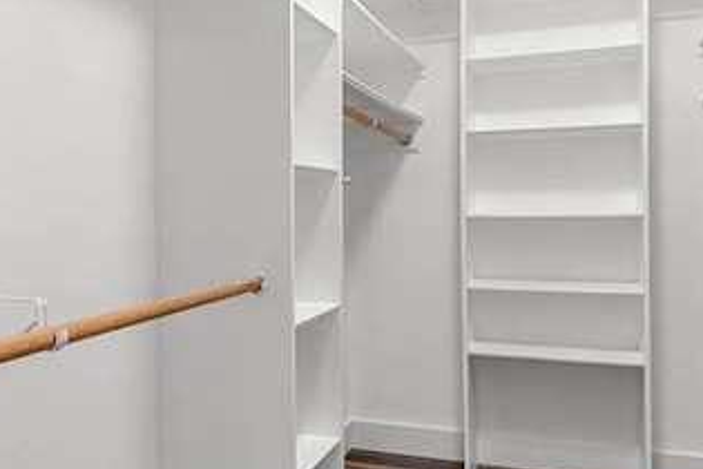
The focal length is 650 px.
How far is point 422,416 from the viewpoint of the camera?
3.21 m

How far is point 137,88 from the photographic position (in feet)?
5.53

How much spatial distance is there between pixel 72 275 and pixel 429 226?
1987mm

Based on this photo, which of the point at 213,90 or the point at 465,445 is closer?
the point at 213,90

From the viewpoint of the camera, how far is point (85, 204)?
151 cm

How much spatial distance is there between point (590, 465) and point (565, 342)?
0.56 metres

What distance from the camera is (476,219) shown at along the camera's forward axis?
9.95 feet

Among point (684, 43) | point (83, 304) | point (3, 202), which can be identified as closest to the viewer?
point (3, 202)

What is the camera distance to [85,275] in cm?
151

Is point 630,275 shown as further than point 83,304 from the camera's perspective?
Yes

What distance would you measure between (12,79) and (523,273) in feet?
7.61

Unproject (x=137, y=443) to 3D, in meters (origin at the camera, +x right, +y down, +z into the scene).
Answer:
(-0.57, 0.55, 1.70)

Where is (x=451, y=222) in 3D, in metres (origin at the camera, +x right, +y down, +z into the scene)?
(0.48, -0.06, 3.14)

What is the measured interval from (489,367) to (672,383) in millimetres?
780

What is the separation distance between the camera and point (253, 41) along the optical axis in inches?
65.6

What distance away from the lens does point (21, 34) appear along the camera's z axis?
1321 millimetres

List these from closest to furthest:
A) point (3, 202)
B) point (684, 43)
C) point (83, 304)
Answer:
point (3, 202) → point (83, 304) → point (684, 43)

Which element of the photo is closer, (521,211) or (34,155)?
(34,155)

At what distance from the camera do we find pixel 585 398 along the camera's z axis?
9.76 ft

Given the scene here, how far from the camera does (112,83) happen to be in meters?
1.60

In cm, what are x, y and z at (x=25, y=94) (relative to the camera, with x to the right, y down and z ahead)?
(-69, -29, 134)

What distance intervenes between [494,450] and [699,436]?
876mm

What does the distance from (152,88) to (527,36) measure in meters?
1.86
